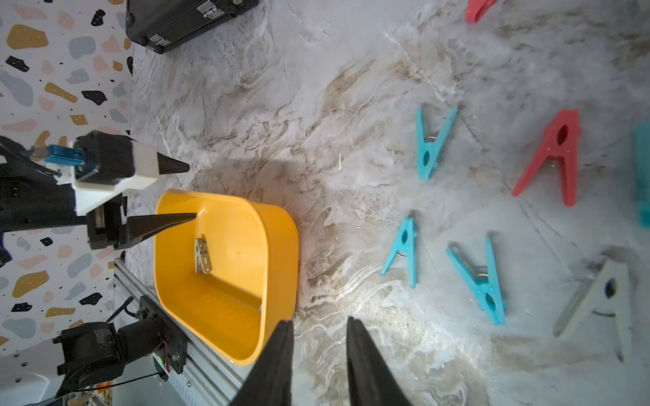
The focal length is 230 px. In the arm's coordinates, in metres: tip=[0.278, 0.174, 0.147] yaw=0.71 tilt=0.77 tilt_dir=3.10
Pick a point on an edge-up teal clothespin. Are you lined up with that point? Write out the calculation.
Edge-up teal clothespin: pixel (486, 289)
Where the gripper would land if lowered straight down: (407, 267)
Offset right in the image ≈ 0.057 m
Offset up in the image ≈ -0.006 m
Image right, in the arm's axes = (cos(yaw), sin(yaw)) = (cos(0.71), sin(0.71)) = (0.758, 0.652)
Image up, in the arm's axes = (-sin(yaw), cos(yaw)) = (-0.652, 0.758)
Move = offset right × image right + offset up × image up = 0.057 × (0.758, 0.652) + (-0.006) × (-0.652, 0.758) = (0.047, 0.033) m
Target = tip + move = (0.278, 0.174) + (0.047, 0.033) = (0.325, 0.207) m
Length of the move = √(0.047² + 0.033²) = 0.057 m
Lined up (within 0.02 m)? 0.057 ≥ 0.02, so no
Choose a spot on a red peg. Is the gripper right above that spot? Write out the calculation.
Red peg: pixel (558, 147)
Where the gripper would land if lowered straight down: (407, 267)
Offset right in the image ≈ 0.095 m
Offset up in the image ≈ 0.084 m
Image right, in the arm's axes = (cos(yaw), sin(yaw)) = (cos(0.71), sin(0.71)) = (0.758, 0.652)
Image up, in the arm's axes = (-sin(yaw), cos(yaw)) = (-0.652, 0.758)
Move = offset right × image right + offset up × image up = 0.095 × (0.758, 0.652) + 0.084 × (-0.652, 0.758) = (0.017, 0.126) m
Target = tip + move = (0.278, 0.174) + (0.017, 0.126) = (0.295, 0.300) m
Length of the move = √(0.017² + 0.126²) = 0.127 m
Lined up (within 0.02 m)? 0.127 ≥ 0.02, so no
